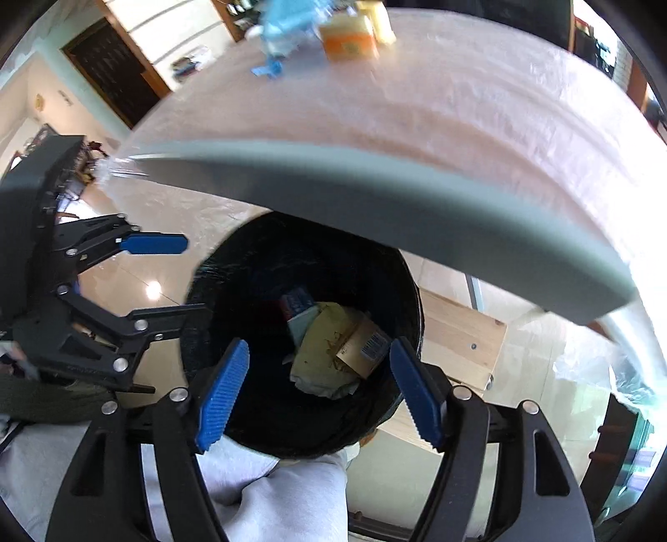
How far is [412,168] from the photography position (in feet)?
0.226

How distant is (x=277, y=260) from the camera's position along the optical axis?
0.316m

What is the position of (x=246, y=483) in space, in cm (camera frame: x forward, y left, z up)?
(24.2, 9.4, -25.2)

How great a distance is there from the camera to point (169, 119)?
0.210 m

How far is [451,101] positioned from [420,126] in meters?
0.036

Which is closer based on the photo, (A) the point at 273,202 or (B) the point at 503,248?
(B) the point at 503,248

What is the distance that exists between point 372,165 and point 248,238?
0.222 meters

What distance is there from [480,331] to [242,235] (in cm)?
38.2

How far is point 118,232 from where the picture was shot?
0.151 m

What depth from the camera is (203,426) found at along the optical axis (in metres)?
0.063

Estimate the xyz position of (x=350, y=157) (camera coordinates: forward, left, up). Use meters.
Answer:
(0.076, -0.009, 0.040)

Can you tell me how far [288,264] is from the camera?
324 millimetres

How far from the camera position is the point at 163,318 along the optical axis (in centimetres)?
13.2

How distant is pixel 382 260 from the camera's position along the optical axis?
0.224 metres

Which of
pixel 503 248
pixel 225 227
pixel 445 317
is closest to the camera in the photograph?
pixel 503 248

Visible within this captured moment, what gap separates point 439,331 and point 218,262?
0.341 m

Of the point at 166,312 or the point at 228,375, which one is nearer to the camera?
the point at 228,375
